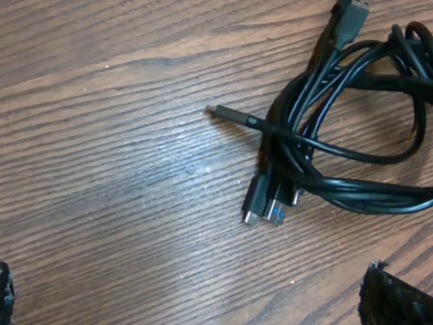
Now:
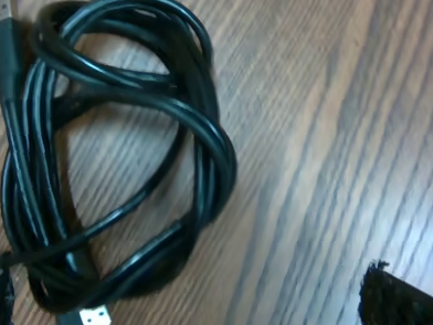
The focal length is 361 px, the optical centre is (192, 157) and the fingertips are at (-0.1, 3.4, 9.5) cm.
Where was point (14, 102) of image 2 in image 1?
[337, 52]
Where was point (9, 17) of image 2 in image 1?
[367, 9]
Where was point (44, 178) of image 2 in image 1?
[324, 105]
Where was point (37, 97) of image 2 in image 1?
[357, 63]
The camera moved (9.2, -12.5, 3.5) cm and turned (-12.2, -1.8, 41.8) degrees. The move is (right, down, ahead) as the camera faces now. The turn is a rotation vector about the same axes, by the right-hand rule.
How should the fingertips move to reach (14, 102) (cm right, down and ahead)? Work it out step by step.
Match in image 1: (337, 52)
Lens distortion: small
Without the rotation = (337, 52) rotated by (12.2, 1.8, -41.8) degrees = (217, -120)
Parallax in y = -120 - 102 = -222 px
Pixels from centre = -120 - 157 = -277 px
Depth = (focal length * move down - pixels from centre * move ahead) / parallax = (361 * (-12.5) - (-277) * 3.5) / (-222) = (-4512.5 - (-969.5)) / (-222) = -3543 / (-222) = 16.0 cm
Right of the camera = (x - centre x) * depth / focal length = (14 - 192) * 16.0 / 361 = -7.9 cm
Down from the camera = (y - centre y) * depth / focal length = (102 - 157) * 16.0 / 361 = -2.4 cm
From the fingertips = (right, down, depth) - fingertips = (-7.9, -2.4, 16.0) - (-0.1, 3.4, 9.5) = (-7.8, -5.8, 6.5) cm
Would the fingertips close on that exact spot? no
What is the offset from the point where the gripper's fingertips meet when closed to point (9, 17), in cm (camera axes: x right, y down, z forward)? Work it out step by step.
Match in image 1: (367, 9)
Lens distortion: small
Without the rotation = (367, 9) rotated by (12.2, 1.8, -41.8) degrees = (210, -190)
Parallax in y = -190 - 17 = -207 px
Pixels from centre = -190 - 157 = -347 px
Depth = (focal length * move down - pixels from centre * move ahead) / parallax = (361 * (-12.5) - (-347) * 3.5) / (-207) = (-4512.5 - (-1214.5)) / (-207) = -3298 / (-207) = 15.9 cm
Right of the camera ≈ -8.2 cm
Down from the camera ≈ -6.3 cm
From the fingertips = (right, down, depth) - fingertips = (-8.2, -6.3, 15.9) - (-0.1, 3.4, 9.5) = (-8.1, -9.7, 6.4) cm
Would the fingertips close on that exact spot? no
